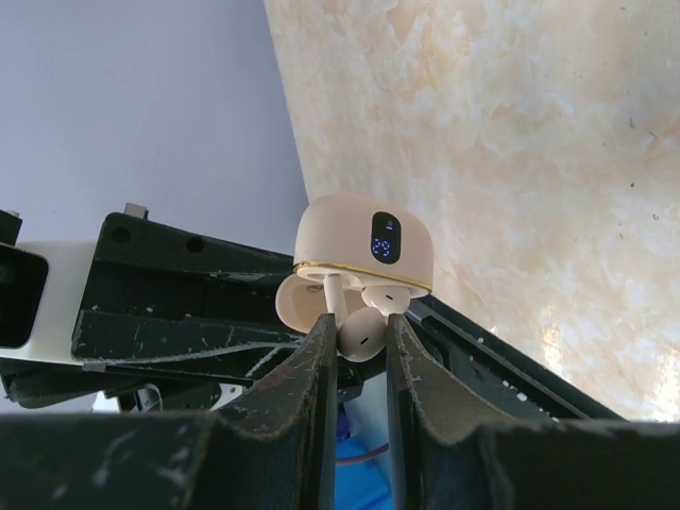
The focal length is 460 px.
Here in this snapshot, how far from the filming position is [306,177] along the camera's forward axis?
689 millimetres

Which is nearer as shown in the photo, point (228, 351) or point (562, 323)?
point (228, 351)

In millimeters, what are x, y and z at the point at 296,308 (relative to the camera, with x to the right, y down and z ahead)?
(-16, 20, 171)

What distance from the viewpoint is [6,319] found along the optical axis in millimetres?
189

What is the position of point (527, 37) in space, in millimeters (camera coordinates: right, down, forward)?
(103, -119, 244)

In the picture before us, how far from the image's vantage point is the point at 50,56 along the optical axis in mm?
585

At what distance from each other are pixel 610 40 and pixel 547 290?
15.3 centimetres

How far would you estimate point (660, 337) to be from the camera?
22.6 centimetres

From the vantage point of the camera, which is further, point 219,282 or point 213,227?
point 213,227

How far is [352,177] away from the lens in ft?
1.75

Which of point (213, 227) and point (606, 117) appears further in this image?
point (213, 227)

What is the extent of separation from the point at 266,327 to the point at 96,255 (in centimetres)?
8.1

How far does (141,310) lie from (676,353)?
26.1 cm

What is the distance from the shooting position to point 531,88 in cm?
25.3

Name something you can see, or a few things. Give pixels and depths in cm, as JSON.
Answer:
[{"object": "charging case", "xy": [363, 239], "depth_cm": 15.6}]

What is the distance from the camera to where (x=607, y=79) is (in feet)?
0.69

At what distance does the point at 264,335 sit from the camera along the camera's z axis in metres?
0.19

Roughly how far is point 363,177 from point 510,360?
0.25 metres
